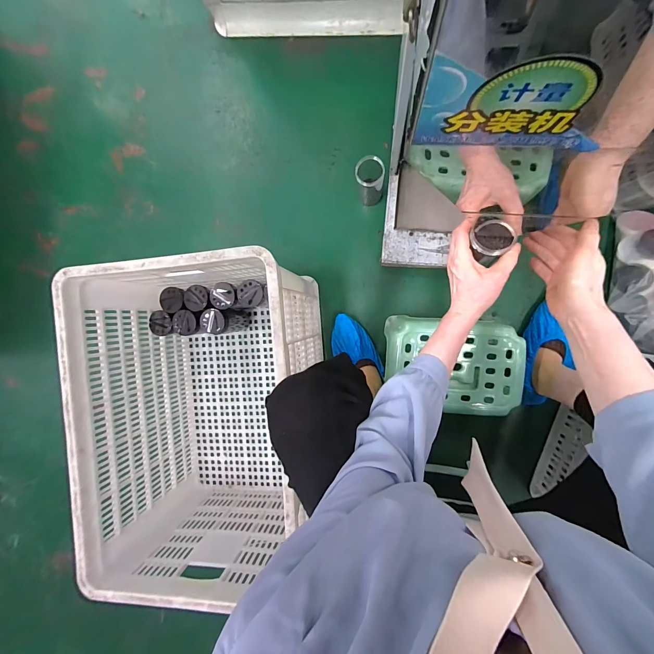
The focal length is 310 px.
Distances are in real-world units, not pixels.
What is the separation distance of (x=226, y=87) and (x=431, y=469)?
1.070 metres

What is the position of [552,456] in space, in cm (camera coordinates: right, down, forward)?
(52.8, 30.4, 73.4)

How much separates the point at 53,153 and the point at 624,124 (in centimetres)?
125.1

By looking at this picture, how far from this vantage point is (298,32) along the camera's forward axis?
787 mm

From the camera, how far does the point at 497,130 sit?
0.191m

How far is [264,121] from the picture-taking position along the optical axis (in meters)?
0.821

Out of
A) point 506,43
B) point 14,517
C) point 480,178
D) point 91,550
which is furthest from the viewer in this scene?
point 14,517

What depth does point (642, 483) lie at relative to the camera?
1.020 ft

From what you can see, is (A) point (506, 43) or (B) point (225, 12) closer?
(A) point (506, 43)

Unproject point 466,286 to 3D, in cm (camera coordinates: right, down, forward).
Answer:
(20.2, -5.9, 45.5)

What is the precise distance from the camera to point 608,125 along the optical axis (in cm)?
36.6

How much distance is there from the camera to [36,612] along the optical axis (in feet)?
3.060

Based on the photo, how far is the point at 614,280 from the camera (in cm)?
69.7

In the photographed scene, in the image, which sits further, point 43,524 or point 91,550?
point 43,524

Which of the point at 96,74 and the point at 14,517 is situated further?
the point at 14,517

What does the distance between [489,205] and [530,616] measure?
0.450 meters

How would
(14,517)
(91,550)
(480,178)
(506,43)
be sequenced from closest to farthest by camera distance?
(480,178), (91,550), (506,43), (14,517)

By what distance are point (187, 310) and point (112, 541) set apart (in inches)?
18.93

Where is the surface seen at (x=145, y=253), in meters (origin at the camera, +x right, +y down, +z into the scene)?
(-0.520, -0.211, 0.898)

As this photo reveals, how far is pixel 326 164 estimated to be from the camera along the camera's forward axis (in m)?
0.818

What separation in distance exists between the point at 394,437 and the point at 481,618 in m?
0.216

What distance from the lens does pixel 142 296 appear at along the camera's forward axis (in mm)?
731

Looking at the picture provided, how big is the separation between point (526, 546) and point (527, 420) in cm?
58.4
